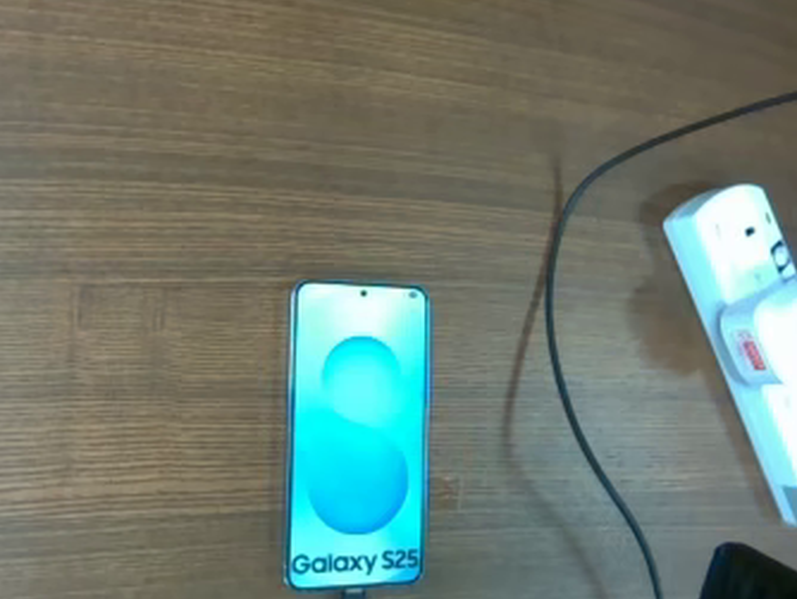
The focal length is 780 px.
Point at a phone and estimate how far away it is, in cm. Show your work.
Pixel: (359, 378)
Edge pixels: (354, 584), (361, 284)
Size in pixels = sqrt((361 - 354)^2 + (584 - 284)^2) = 300 px
True size: about 14.4 cm
Distance = focal length * true size / size in pixels = 780 * 14.4 / 300 = 37.4 cm
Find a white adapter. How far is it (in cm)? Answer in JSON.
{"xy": [776, 342], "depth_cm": 40.3}
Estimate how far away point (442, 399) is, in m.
0.40
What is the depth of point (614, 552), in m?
0.43
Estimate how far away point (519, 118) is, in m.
0.42
